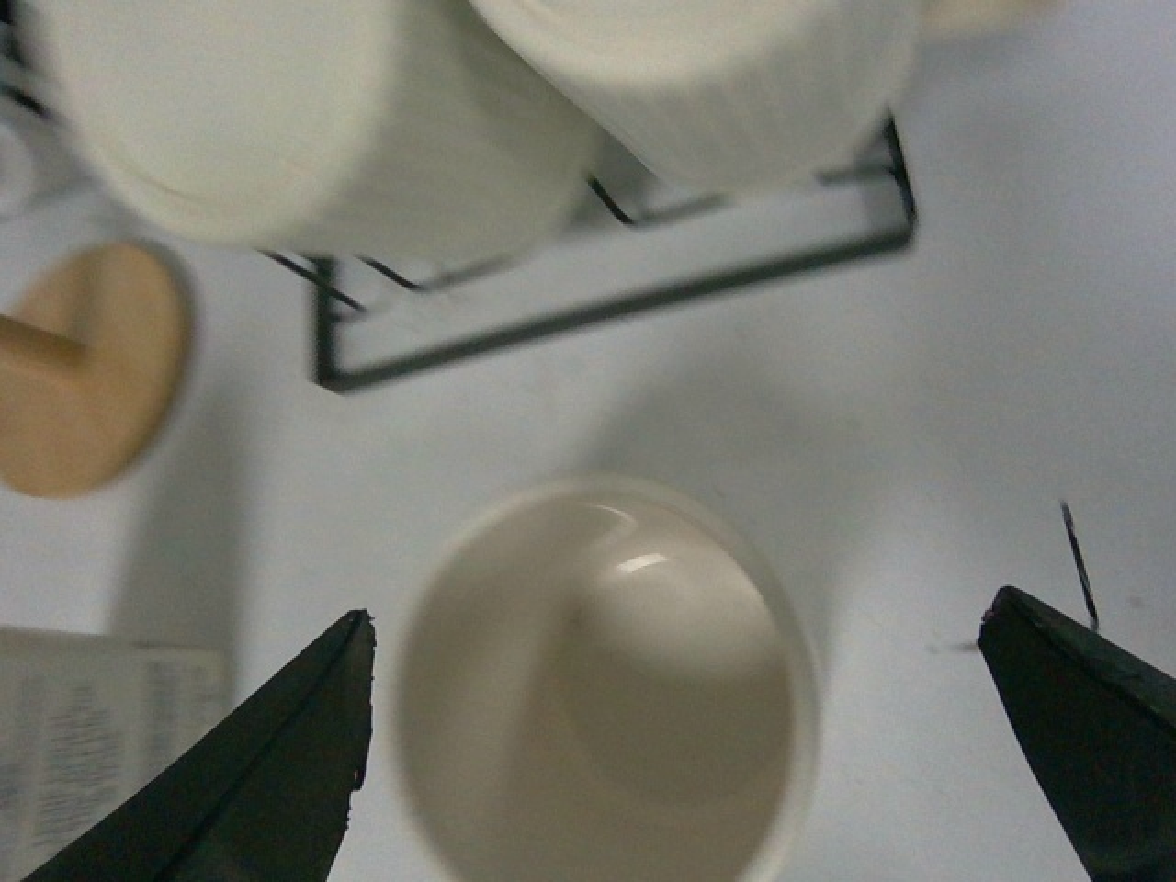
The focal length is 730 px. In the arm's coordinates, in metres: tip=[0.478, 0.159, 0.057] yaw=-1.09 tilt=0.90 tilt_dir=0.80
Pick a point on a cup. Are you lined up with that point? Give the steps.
Cup: pixel (609, 689)
Spot straight below the gripper: (773, 654)
Error right in the picture ≈ -0.052 m
Error up in the picture ≈ -0.010 m
Picture right, in the arm's axes = (cos(yaw), sin(yaw)) = (cos(-1.09), sin(-1.09)) = (0.462, -0.887)
Picture up, in the arm's axes = (-sin(yaw), cos(yaw)) = (0.887, 0.462)
Move = error right × picture right + error up × picture up = -0.052 × (0.462, -0.887) + (-0.010) × (0.887, 0.462) = (-0.033, 0.042) m
Goal = tip + move = (0.478, 0.159) + (-0.033, 0.042) = (0.445, 0.201) m
Distance to move = √((-0.033)² + 0.042²) = 0.053 m
Lined up (within 0.02 m)? 0.053 ≥ 0.02, so no
